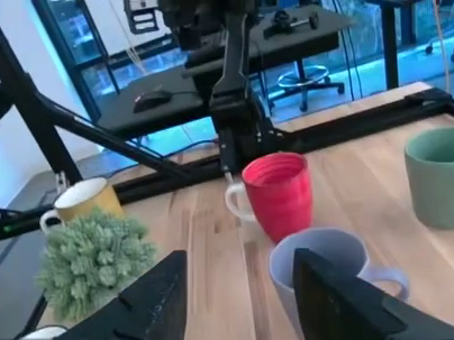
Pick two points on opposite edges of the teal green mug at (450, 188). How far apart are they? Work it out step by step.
Physical size ≈ 12.3 cm
Edges: (450, 127), (450, 228)
Size in pixels = 228 - 127 = 101 px
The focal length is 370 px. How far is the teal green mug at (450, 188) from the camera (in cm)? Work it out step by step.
Distance from the camera = focal length × physical size / size in pixels = 370 × 12.3 / 101 = 45.1 cm
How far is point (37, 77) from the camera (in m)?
3.428
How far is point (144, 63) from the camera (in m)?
3.323
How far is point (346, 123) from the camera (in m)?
0.723
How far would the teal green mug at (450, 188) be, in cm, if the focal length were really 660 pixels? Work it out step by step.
Distance from the camera = focal length × physical size / size in pixels = 660 × 12.3 / 101 = 80.4 cm
